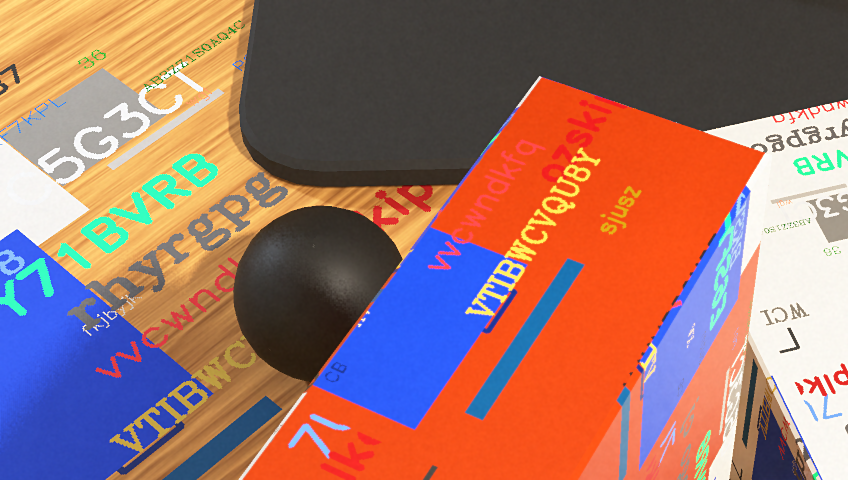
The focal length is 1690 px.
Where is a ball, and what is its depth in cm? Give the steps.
Location: (309, 284)
Endpoints: (253, 349), (355, 212)
Size in the image = √((355 − 253)² + (349 − 212)²) = 171 px
True size ≈ 4.1 cm
Depth = focal length × true size ÷ size in the image = 1690 × 4.1 ÷ 171 = 40.5 cm
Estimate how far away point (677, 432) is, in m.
0.249
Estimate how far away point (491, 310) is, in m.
0.224
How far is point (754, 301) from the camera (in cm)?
36.0
